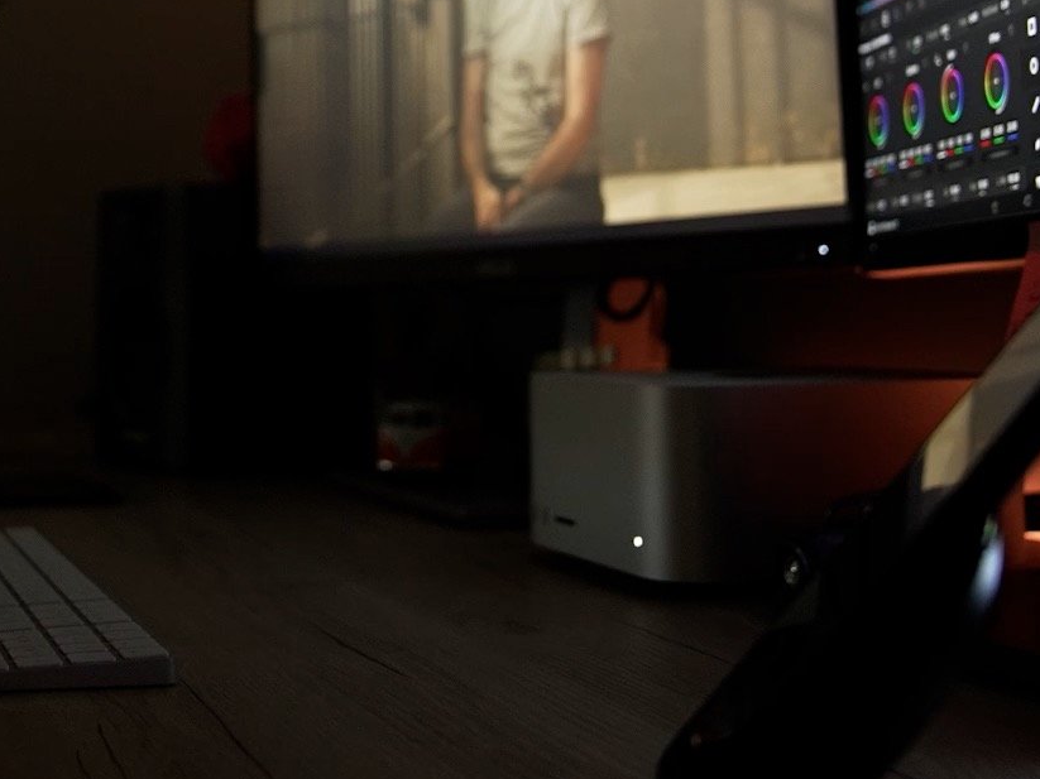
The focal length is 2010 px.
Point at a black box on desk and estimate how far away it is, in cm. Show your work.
Position in the image: (210, 344)
Opposite edges: (109, 191), (302, 472)
Apparent size = √((302 − 109)² + (472 − 191)²) = 341 px
Physical size ≈ 24.3 cm
Distance from the camera = focal length × physical size / apparent size = 2010 × 24.3 / 341 = 143.2 cm
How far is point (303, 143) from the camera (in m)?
1.407
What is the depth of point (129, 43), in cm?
198.4
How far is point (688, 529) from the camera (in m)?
0.828
